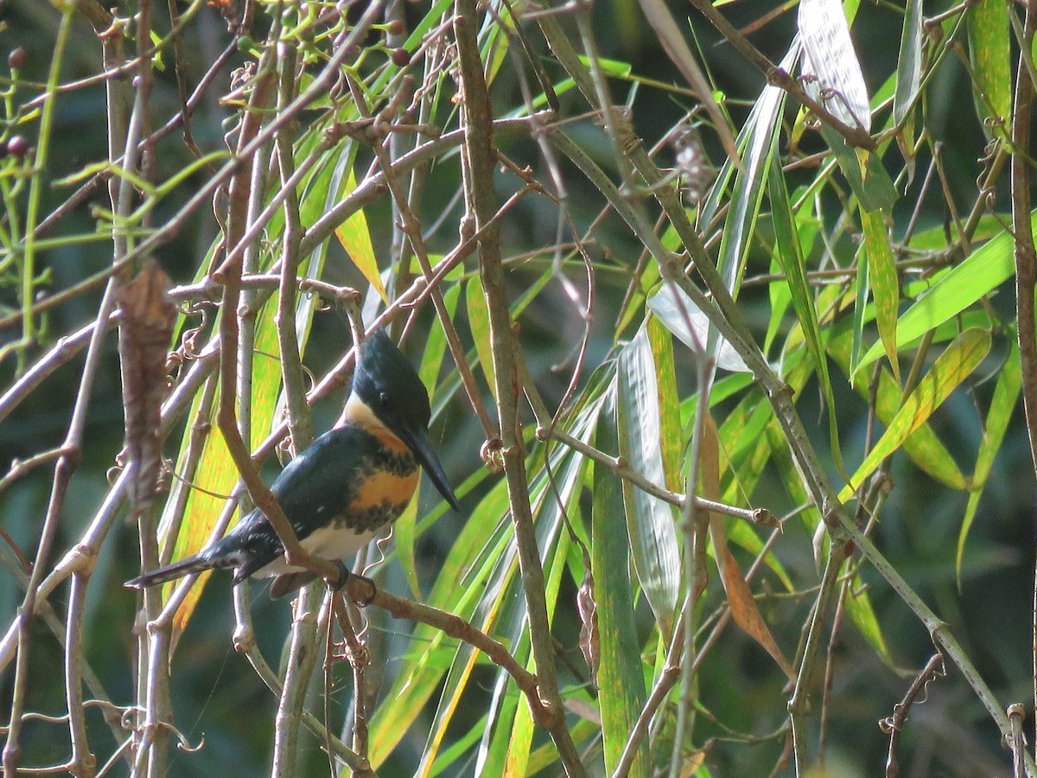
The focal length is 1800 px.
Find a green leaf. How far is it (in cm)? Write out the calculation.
Pixel: (800, 292)
Opposite edges: (772, 162), (842, 467)
Size in pixels = sqrt((842 - 772)**2 + (467 - 162)**2) = 313 px
Physical size ~ 12.8 cm
Depth = focal length * physical size / size in pixels = 1800 * 12.8 / 313 = 73.6 cm
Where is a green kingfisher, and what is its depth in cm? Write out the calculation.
Pixel: (337, 481)
Opposite edges: (129, 586), (427, 393)
Size in pixels = sqrt((427 - 129)**2 + (586 - 393)**2) = 355 px
Physical size ~ 17.6 cm
Depth = focal length * physical size / size in pixels = 1800 * 17.6 / 355 = 89.2 cm
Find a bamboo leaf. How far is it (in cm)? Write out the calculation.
Pixel: (647, 463)
Opposite edges: (639, 331), (664, 634)
Size in pixels = sqrt((664 - 639)**2 + (634 - 331)**2) = 304 px
Physical size ~ 12.7 cm
Depth = focal length * physical size / size in pixels = 1800 * 12.7 / 304 = 75.2 cm
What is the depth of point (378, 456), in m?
0.908
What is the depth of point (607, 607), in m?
0.769
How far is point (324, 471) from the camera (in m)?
0.884
